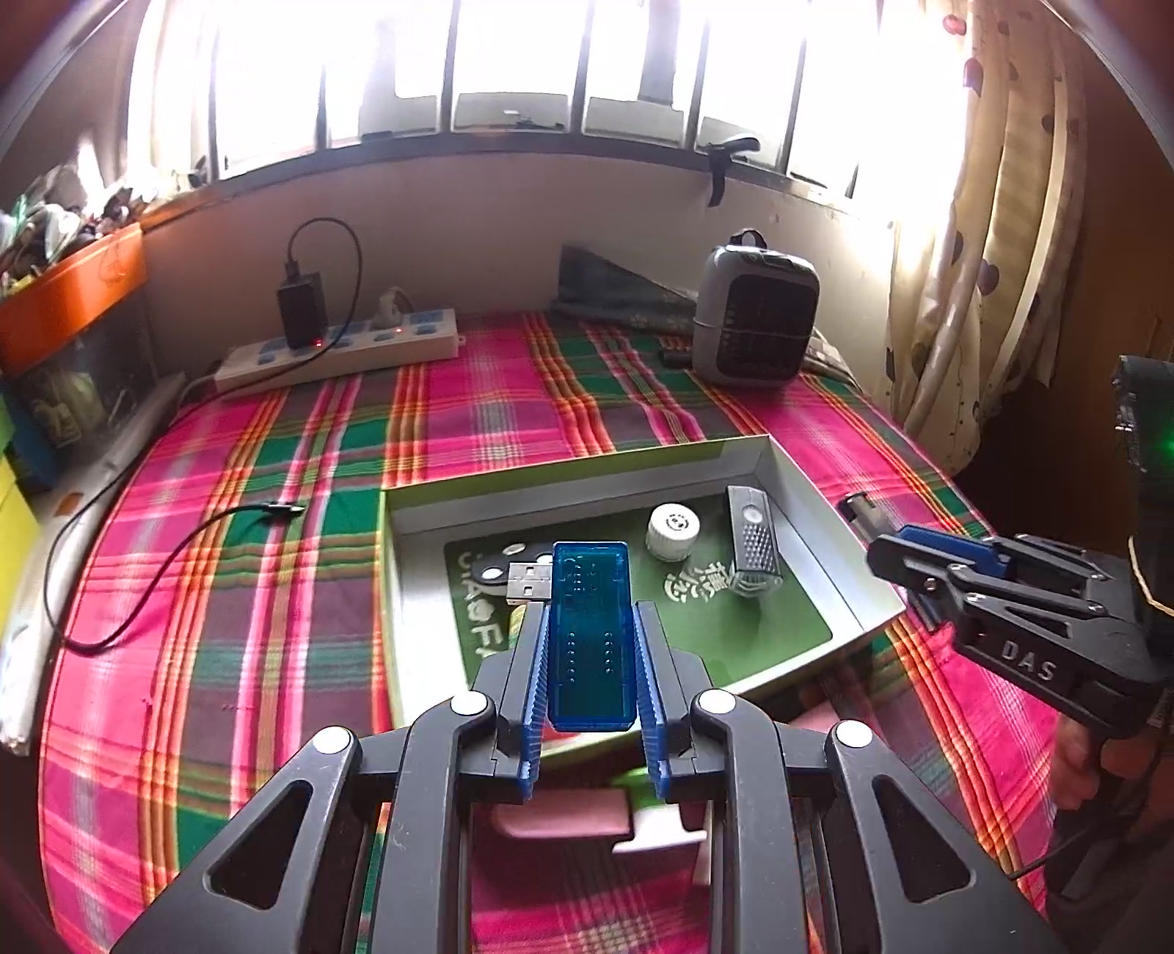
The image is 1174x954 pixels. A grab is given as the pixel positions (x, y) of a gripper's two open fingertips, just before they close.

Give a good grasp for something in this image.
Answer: [[702, 499], [784, 611]]

